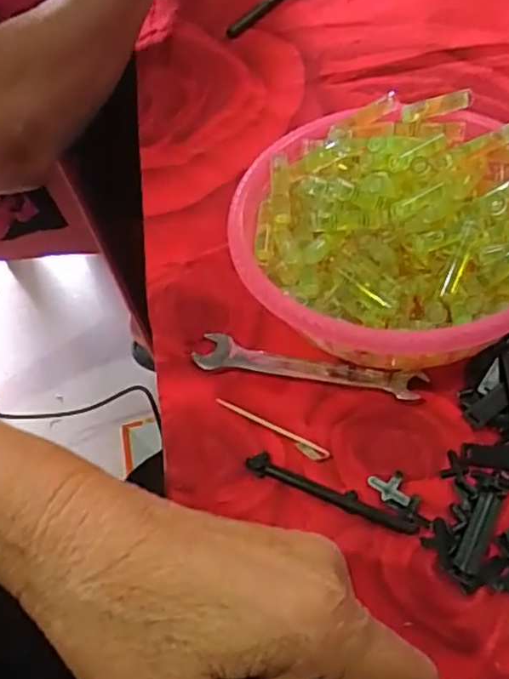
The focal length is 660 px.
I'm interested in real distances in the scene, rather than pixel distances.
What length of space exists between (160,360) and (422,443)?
0.450ft

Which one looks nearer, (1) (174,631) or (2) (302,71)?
(1) (174,631)

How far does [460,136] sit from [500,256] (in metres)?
0.080

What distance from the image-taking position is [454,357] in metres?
0.314

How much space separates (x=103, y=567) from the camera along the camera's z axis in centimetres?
18.6

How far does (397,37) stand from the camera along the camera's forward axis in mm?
508

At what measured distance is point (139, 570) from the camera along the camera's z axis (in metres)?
0.186

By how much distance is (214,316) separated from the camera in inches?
14.06

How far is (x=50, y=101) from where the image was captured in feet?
1.409

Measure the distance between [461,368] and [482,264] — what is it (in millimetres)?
53

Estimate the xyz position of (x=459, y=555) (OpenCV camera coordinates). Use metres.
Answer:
(0.085, 0.090, 0.270)

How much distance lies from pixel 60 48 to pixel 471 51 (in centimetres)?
29.1

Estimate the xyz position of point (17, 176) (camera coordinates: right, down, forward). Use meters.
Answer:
(-0.160, -0.110, 0.454)

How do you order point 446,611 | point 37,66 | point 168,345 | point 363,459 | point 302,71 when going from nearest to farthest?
point 446,611
point 363,459
point 168,345
point 37,66
point 302,71

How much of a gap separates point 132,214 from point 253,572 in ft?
2.493

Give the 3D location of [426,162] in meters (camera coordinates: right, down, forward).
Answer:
(0.090, -0.093, 0.344)

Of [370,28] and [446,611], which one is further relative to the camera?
[370,28]

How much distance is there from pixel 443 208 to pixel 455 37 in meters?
0.242

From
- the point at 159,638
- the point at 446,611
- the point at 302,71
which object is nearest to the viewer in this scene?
the point at 159,638

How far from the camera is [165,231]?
0.403m

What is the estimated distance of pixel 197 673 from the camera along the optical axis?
0.579 feet

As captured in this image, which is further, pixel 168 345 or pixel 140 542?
pixel 168 345

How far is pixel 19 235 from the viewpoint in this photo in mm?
689
